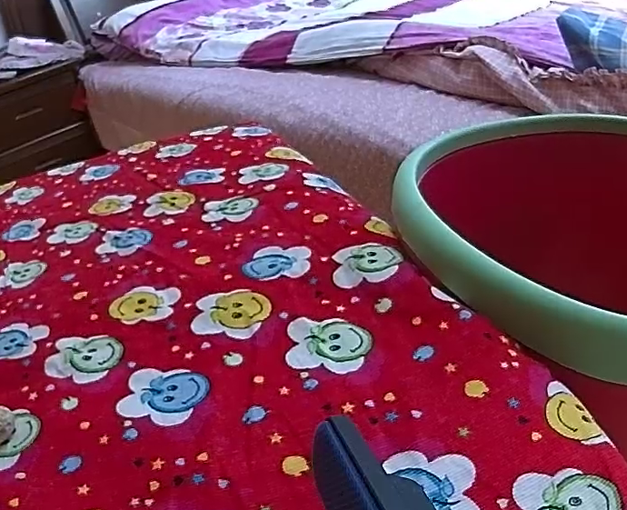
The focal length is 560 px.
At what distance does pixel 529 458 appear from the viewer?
172mm

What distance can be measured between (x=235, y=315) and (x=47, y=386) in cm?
9.4

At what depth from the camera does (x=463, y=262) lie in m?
0.245

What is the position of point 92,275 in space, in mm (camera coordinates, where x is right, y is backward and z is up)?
(-130, -315, -12)

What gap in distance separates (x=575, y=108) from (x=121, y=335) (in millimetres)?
653

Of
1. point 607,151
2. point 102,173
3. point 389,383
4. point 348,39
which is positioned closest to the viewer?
point 389,383

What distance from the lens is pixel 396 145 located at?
799 millimetres

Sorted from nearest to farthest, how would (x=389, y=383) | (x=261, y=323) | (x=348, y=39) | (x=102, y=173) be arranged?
1. (x=389, y=383)
2. (x=261, y=323)
3. (x=102, y=173)
4. (x=348, y=39)

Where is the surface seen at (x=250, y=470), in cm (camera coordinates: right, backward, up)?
(-1.9, -18.4, -7.4)

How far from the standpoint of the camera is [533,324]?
22.2 cm

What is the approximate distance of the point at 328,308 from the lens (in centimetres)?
26.2

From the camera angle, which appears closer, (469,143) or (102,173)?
(469,143)

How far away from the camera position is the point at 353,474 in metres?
0.094

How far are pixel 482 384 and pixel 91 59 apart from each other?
6.435ft

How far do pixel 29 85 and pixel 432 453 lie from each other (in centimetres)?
185.2

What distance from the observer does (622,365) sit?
0.683 ft

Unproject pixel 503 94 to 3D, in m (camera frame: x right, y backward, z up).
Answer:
(0.298, -0.793, 0.236)

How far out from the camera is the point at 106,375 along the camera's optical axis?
235 millimetres

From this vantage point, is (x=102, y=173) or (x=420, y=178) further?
(x=102, y=173)

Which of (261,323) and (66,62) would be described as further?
(66,62)

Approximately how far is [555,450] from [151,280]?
223 mm

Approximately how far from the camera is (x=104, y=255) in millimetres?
336

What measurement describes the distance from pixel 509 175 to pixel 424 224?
6.44 inches
